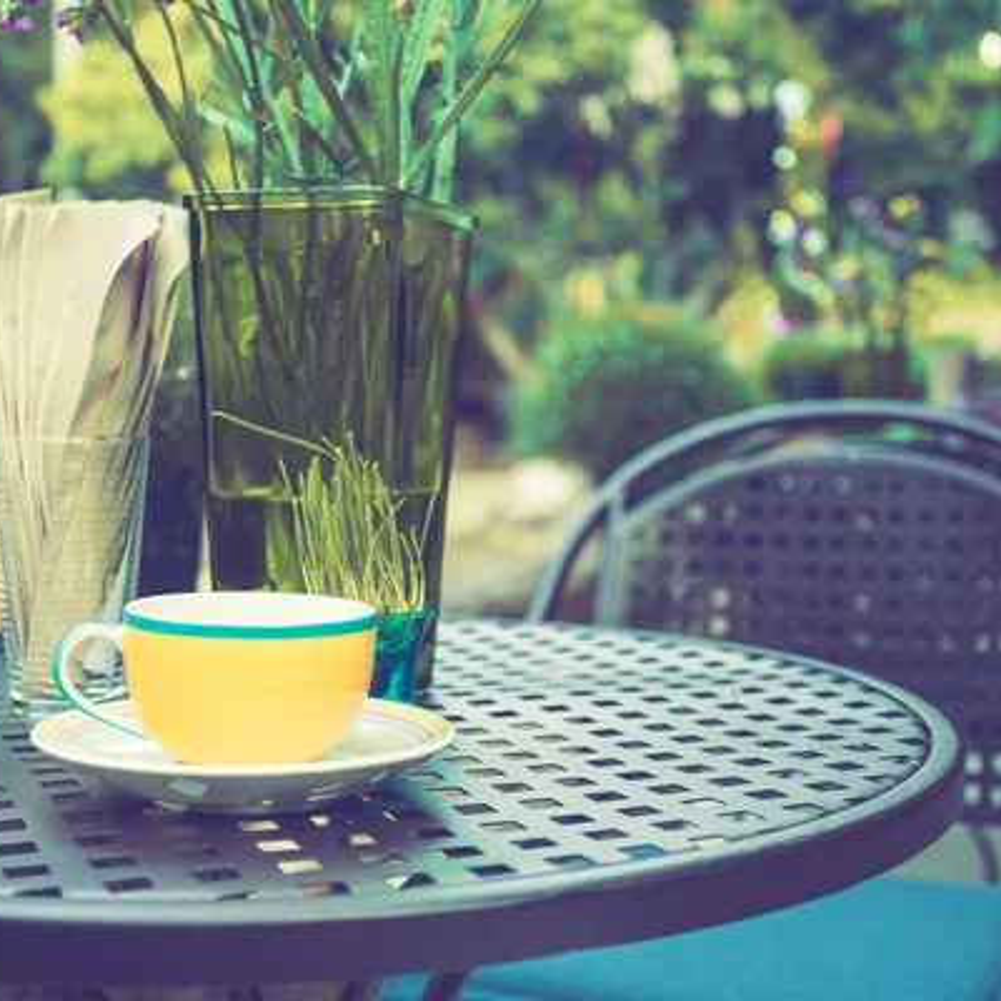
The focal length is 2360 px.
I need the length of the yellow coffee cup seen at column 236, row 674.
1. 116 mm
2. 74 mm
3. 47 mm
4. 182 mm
1. 116 mm
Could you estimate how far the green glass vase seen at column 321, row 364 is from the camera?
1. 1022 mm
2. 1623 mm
1. 1022 mm
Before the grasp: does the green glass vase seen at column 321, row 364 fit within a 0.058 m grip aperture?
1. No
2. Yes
1. No
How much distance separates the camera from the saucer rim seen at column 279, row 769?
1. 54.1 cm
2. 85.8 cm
2. 85.8 cm
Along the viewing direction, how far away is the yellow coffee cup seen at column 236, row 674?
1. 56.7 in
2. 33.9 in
2. 33.9 in
